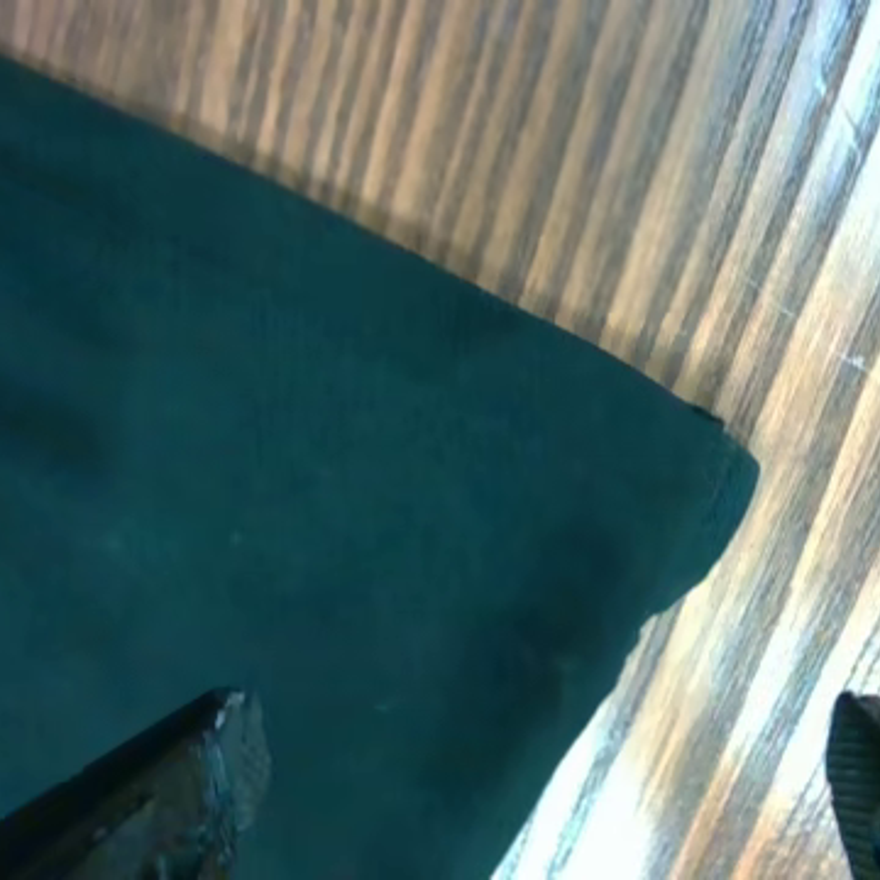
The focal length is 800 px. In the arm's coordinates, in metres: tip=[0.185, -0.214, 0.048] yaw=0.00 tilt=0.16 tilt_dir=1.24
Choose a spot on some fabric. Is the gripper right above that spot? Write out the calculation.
Fabric: at (191, 455)
Spot straight below the gripper: (530, 541)
Offset right in the image ≈ -0.062 m
Offset up in the image ≈ 0.016 m
Image right, in the arm's axes = (cos(yaw), sin(yaw)) = (cos(0.00), sin(0.00)) = (1.000, 0.000)
Image up, in the arm's axes = (-sin(yaw), cos(yaw)) = (0.000, 1.000)
Move = offset right * image right + offset up * image up = -0.062 * (1.000, 0.000) + 0.016 * (0.000, 1.000) = (-0.062, 0.016) m
New position = tip + move = (0.185, -0.214) + (-0.062, 0.016) = (0.123, -0.198) m
Length of the move = sqrt((-0.062)^2 + 0.016^2) = 0.064 m
Lined up (within 0.02 m)? 0.064 >= 0.02, so no
